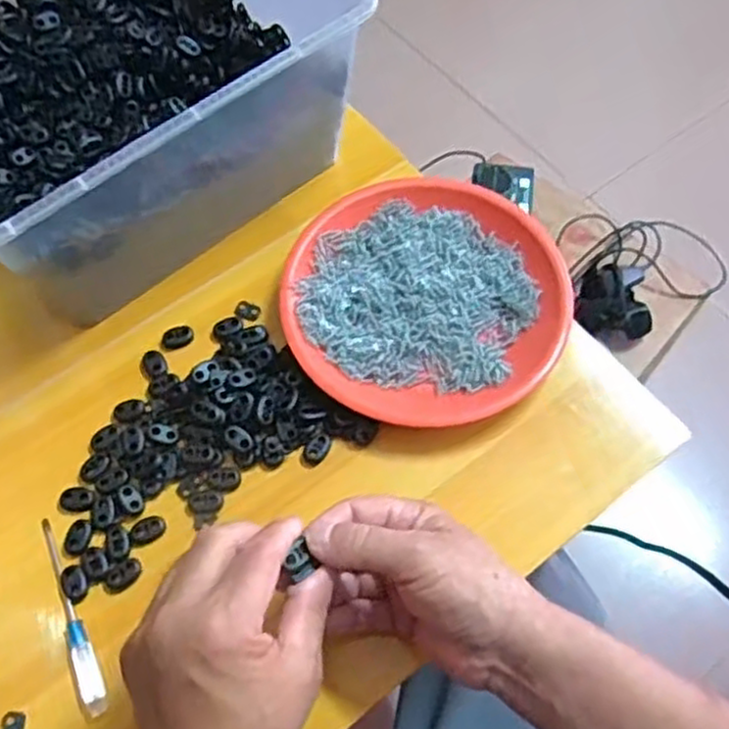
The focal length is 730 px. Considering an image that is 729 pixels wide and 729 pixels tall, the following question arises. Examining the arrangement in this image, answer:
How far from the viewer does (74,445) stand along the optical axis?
484 mm

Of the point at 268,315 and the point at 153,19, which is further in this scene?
the point at 153,19

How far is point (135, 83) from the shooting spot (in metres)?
0.58

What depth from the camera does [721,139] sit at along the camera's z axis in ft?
5.44

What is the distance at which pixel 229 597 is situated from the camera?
328 mm

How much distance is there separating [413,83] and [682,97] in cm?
72.7

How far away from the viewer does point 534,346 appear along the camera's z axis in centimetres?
49.8

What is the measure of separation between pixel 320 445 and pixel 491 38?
49.18 inches

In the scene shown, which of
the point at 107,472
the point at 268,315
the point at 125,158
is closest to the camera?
the point at 125,158

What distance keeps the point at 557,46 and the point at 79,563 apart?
1.29m

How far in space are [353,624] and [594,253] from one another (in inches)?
23.33

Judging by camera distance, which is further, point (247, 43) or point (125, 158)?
point (247, 43)

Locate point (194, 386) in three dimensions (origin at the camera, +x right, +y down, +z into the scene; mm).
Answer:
(-114, 15, 491)

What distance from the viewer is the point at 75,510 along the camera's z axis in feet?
1.53

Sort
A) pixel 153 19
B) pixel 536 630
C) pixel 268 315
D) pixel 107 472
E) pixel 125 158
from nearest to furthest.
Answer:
pixel 536 630, pixel 125 158, pixel 107 472, pixel 268 315, pixel 153 19

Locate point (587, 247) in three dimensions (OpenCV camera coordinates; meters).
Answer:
(0.263, -0.138, 0.867)

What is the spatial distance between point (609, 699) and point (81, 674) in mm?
287

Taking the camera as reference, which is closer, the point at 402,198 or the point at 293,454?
the point at 293,454

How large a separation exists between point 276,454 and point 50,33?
39.0cm

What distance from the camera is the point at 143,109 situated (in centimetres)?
58.3

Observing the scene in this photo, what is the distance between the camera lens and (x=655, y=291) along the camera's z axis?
0.84 metres

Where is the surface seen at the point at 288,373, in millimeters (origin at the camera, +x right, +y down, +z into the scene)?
(-50, 6, 488)

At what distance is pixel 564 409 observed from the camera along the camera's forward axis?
489 mm
